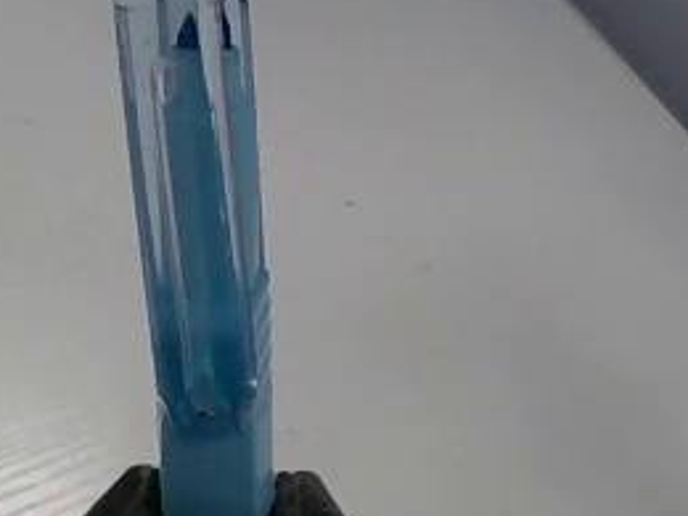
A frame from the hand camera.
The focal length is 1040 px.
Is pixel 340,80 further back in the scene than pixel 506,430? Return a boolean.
true
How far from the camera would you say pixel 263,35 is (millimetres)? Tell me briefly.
Estimated at 504 mm.
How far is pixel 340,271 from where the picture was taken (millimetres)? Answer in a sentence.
It's roughly 421 mm from the lens.
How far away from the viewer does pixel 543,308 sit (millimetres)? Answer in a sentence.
It's about 475 mm away.
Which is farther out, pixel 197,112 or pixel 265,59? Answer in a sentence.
Pixel 265,59 is the more distant one.
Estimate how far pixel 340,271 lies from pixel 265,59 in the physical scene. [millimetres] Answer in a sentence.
I get 125 mm.
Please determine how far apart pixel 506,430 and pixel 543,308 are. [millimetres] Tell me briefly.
Close to 83 mm.
